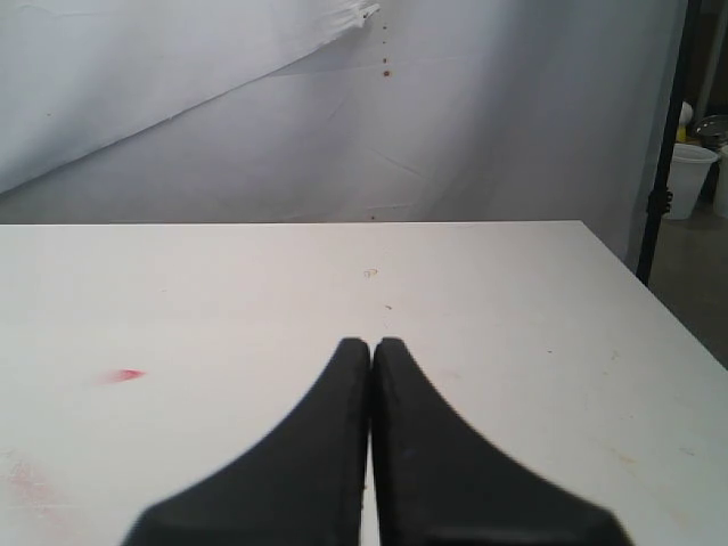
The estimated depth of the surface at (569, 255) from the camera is 63.5 cm.
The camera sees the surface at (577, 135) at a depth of 97.0 cm.
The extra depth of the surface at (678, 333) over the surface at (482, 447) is 42.9 cm.
